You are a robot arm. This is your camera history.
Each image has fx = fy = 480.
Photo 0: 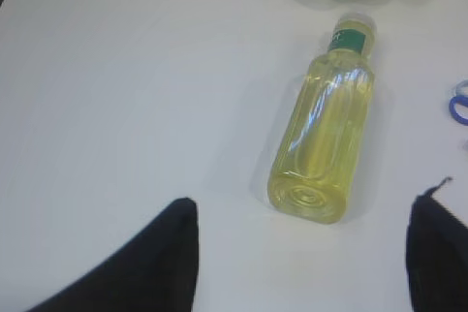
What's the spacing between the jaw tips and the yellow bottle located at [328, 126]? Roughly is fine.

It's 25 cm.

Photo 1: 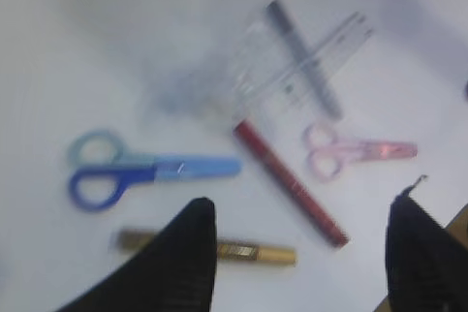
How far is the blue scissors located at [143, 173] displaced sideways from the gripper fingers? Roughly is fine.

Something like 11 cm left.

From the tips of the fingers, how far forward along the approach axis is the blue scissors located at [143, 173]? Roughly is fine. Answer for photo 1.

20 cm along the approach axis.

